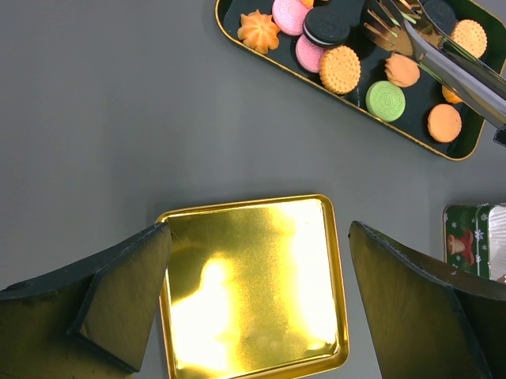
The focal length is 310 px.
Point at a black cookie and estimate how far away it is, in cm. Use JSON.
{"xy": [325, 24], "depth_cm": 29.7}
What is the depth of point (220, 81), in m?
0.304
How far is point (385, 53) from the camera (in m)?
0.341
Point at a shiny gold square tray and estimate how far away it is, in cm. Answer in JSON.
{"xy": [253, 292], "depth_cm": 30.3}
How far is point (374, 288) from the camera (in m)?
0.116
